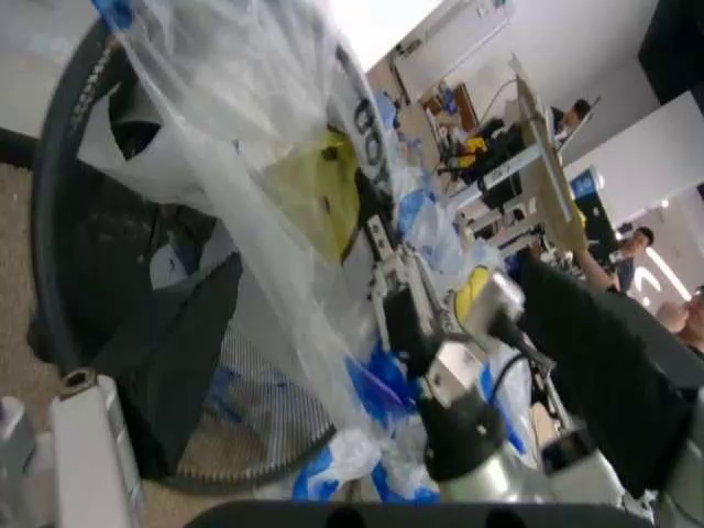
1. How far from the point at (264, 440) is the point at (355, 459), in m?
roughly 0.165 metres
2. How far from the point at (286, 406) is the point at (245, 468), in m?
roughly 0.105 metres
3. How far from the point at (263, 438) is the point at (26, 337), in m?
roughly 0.357 metres
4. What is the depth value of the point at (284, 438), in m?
roughly 0.621 metres
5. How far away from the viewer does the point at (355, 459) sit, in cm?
roughly 64.3 centimetres
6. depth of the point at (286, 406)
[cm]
roughly 63.6 centimetres
